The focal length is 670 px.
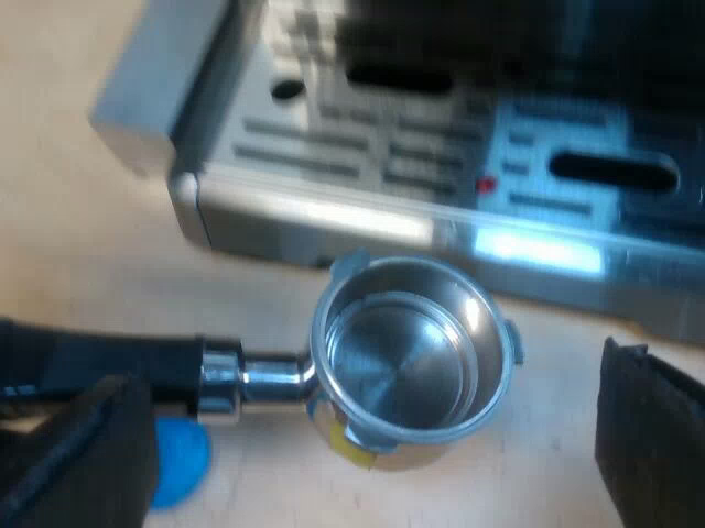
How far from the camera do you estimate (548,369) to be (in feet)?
1.096

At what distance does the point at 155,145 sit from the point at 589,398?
26.2 cm

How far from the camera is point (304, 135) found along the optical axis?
13.41 inches

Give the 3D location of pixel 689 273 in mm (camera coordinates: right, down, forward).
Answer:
(139, -1, 290)

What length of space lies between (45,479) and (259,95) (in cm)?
30.6

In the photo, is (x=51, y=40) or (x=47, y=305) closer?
(x=47, y=305)

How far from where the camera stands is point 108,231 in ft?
1.317

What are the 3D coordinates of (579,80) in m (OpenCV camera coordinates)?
(0.107, -0.096, 0.333)

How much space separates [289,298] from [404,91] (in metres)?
0.126

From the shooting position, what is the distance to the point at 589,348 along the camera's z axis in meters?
0.336

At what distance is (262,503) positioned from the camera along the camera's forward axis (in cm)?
32.5

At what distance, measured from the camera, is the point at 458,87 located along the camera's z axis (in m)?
0.341

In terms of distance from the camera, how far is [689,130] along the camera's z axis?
31.5cm

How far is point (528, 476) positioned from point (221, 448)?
0.490ft

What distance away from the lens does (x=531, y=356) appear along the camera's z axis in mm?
338

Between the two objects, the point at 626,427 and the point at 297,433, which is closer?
the point at 626,427

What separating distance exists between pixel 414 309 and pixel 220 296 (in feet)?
0.514

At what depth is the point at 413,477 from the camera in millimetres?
320

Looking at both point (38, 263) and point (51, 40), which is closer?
point (38, 263)

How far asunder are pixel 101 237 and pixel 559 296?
0.262 metres

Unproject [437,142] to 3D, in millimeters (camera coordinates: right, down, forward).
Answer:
(37, -66, 330)

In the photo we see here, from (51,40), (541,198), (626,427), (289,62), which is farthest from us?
(51,40)

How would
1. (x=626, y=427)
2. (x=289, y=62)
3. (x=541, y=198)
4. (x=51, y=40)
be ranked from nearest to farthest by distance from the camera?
(x=626, y=427), (x=541, y=198), (x=289, y=62), (x=51, y=40)
